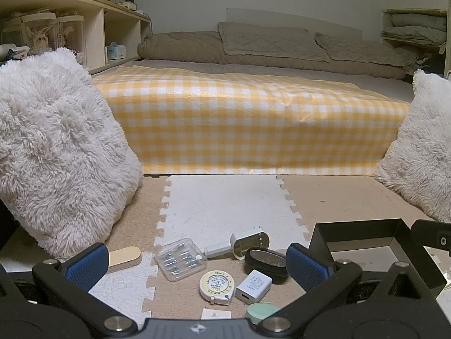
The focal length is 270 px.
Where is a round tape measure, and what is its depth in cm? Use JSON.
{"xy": [216, 284], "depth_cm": 37.3}
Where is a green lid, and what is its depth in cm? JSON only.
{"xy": [258, 312], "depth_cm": 31.8}
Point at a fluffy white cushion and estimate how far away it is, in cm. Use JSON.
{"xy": [45, 136], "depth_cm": 36.2}
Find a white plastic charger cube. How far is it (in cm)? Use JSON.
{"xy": [256, 284], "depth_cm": 36.2}
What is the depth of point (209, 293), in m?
0.360
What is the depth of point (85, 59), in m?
0.899
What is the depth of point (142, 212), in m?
0.563
